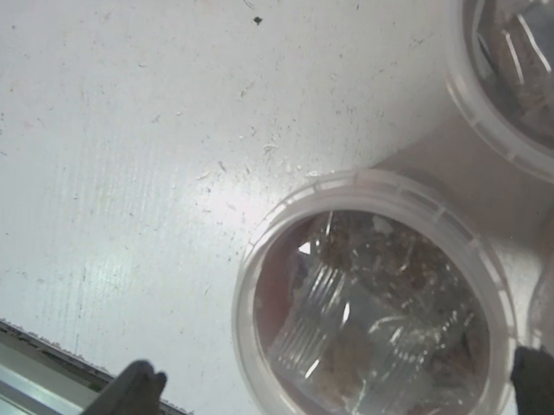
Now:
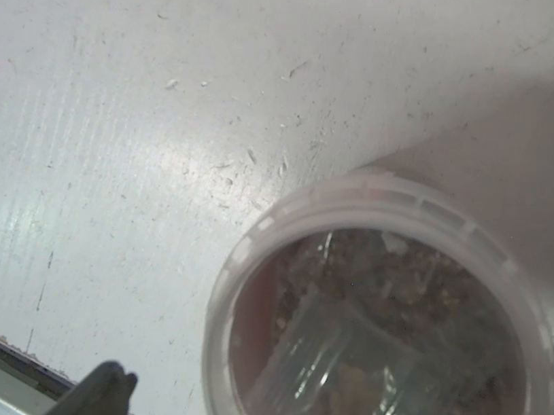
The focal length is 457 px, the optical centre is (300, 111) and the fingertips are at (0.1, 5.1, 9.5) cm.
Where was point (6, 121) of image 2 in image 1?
[41, 167]
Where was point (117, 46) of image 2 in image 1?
[112, 94]
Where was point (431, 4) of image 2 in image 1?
[339, 19]
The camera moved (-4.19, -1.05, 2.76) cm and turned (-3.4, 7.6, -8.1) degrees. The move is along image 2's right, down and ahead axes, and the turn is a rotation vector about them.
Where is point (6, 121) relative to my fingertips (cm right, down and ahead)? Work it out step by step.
In image 1: (41, 167)
Lens distortion: small
Without the rotation = (41, 167) rotated by (3.4, -7.6, 8.1) degrees = (-49, 99)
Disparity in x = -49 - 6 = -55 px
Pixels from centre = -49 - 300 = -349 px
Depth = (focal length * move right - pixels from centre * move ahead) / disparity = (457 * (-4.19) - (-349) * 2.76) / (-55) = (-1914.83 - (-963.24)) / (-55) = -951.59 / (-55) = 17.3 cm
Right of the camera = (x - centre x) * depth / focal length = (6 - 300) * 17.3 / 457 = -11.1 cm
Down from the camera = (y - centre y) * depth / focal length = (121 - 111) * 17.3 / 457 = 0.4 cm
Offset = (right, down, depth) - fingertips = (-11.1, 0.4, 17.3) - (0.1, 5.1, 9.5) = (-11.2, -4.7, 7.8) cm
Between the fingers? no
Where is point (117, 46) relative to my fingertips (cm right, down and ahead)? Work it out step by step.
In image 1: (112, 94)
Lens distortion: small
Without the rotation = (112, 94) rotated by (3.4, -7.6, 8.1) degrees = (42, 32)
Disparity in x = 42 - 117 = -75 px
Pixels from centre = 42 - 300 = -258 px
Depth = (focal length * move right - pixels from centre * move ahead) / disparity = (457 * (-4.19) - (-258) * 2.76) / (-75) = (-1914.83 - (-712.08)) / (-75) = -1202.75 / (-75) = 16.0 cm
Right of the camera: about -6.5 cm
Down from the camera: about -2.1 cm
Offset = (right, down, depth) - fingertips = (-6.5, -2.1, 16.0) - (0.1, 5.1, 9.5) = (-6.6, -7.2, 6.5) cm
Between the fingers? no
